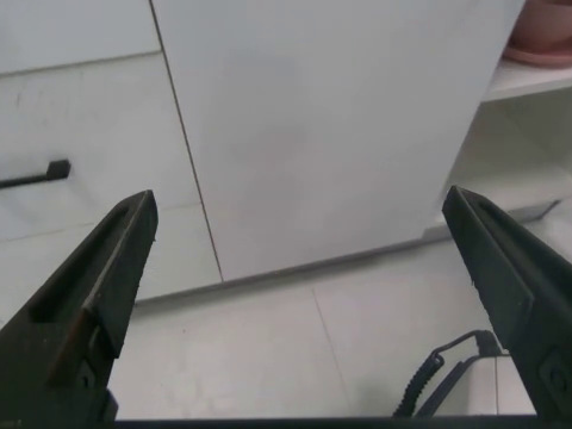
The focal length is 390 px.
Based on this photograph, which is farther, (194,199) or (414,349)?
(414,349)

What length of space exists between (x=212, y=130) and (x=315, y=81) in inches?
5.14

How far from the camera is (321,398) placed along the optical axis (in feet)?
2.29

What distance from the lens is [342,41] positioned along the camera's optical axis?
0.42 meters

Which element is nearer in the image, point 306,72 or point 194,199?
point 306,72

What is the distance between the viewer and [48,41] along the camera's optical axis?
13.58 inches

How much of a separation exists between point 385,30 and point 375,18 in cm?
2.0

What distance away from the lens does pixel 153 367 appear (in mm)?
725

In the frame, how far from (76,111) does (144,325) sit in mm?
502

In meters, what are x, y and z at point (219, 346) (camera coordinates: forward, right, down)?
(0.754, -0.128, 0.254)

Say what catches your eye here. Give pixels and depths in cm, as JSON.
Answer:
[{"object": "closed door", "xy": [335, 119], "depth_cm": 50.5}]

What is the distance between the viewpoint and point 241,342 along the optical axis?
758 mm

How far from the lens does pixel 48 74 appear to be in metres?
0.37

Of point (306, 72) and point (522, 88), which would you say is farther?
point (522, 88)

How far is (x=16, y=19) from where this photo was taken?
1.070 feet

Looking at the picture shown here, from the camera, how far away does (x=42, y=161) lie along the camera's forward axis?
43.5 cm

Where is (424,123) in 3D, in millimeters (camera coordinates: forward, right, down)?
(559, 193, -127)

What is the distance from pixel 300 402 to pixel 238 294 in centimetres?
24.3
